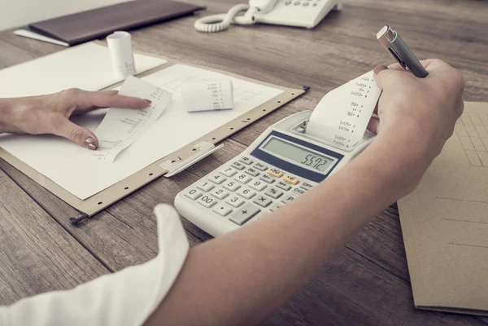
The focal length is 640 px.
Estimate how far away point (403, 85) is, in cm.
55.6
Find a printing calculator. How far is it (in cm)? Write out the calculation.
Position in the image: (263, 176)
Edges: (185, 217), (367, 130)
Size in the image = √((367 - 185)² + (217 - 130)²) = 202 px
Physical size ≈ 18.6 cm
Distance from the camera = focal length · physical size / size in the image = 640 · 18.6 / 202 = 58.9 cm
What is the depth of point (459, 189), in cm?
58.4
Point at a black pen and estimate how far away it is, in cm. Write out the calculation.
Position in the image: (401, 51)
Edges: (381, 29), (424, 77)
Size in the image = √((424 - 381)² + (77 - 29)²) = 64 px
Physical size ≈ 5.9 cm
Distance from the camera = focal length · physical size / size in the image = 640 · 5.9 / 64 = 59.0 cm
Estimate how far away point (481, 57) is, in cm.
87.2
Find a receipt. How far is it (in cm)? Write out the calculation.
Position in the image: (128, 119)
Edges: (95, 160), (156, 86)
Size in the image = √((156 - 95)² + (160 - 86)²) = 96 px
Physical size ≈ 11.0 cm
Distance from the camera = focal length · physical size / size in the image = 640 · 11.0 / 96 = 73.3 cm
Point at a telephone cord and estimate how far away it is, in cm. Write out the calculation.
Position in the image: (226, 19)
Edges: (195, 28), (257, 10)
Size in the image = √((257 - 195)² + (28 - 10)²) = 65 px
Physical size ≈ 11.2 cm
Distance from the camera = focal length · physical size / size in the image = 640 · 11.2 / 65 = 110.3 cm
